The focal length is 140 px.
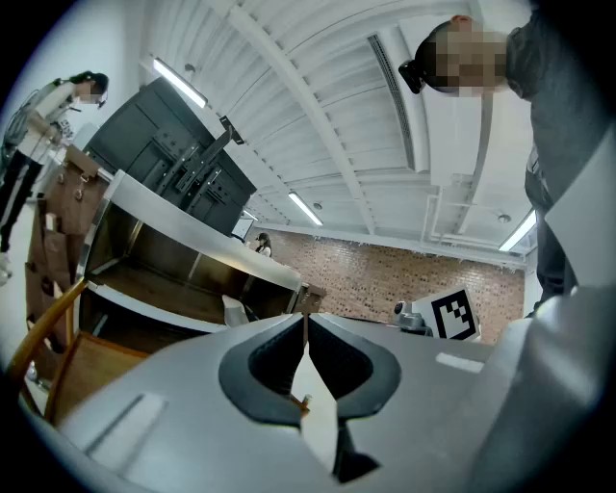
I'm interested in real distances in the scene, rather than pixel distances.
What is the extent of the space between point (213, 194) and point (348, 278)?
3.07 meters

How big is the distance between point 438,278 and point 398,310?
3.20 m

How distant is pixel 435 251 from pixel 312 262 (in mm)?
2948

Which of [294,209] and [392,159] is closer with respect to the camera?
[392,159]

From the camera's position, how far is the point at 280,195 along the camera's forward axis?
12.672 ft

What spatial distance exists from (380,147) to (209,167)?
1.93 m

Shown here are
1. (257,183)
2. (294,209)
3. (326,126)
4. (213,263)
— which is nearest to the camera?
(213,263)

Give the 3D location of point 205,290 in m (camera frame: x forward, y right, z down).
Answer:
(0.700, -0.574, 0.253)

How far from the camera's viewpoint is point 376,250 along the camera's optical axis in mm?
3180

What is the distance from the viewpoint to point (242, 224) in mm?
2685

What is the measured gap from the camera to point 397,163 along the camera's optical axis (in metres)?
1.65

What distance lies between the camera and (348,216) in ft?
11.53

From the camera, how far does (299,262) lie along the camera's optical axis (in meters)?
4.21

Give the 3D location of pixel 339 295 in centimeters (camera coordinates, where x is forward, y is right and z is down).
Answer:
(316.6, 71.7, 113.4)

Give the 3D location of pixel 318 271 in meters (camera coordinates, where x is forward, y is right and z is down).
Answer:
(3.762, 0.272, 0.675)

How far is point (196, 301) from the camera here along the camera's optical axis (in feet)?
1.66

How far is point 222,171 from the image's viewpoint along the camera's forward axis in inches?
36.38

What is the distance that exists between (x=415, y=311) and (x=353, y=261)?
337.2 cm

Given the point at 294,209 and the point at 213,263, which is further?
the point at 294,209

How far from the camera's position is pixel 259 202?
4.62 m

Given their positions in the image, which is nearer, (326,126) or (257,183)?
(326,126)

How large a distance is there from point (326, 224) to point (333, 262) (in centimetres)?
114.7

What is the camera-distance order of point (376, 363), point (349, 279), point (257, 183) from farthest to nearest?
point (257, 183), point (349, 279), point (376, 363)
